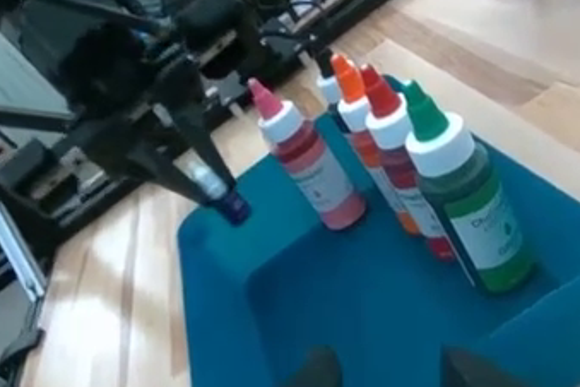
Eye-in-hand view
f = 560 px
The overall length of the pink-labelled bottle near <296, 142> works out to 11.9cm.
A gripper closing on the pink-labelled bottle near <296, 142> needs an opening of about 3.0cm.
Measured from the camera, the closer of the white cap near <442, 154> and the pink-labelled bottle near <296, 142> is the white cap.
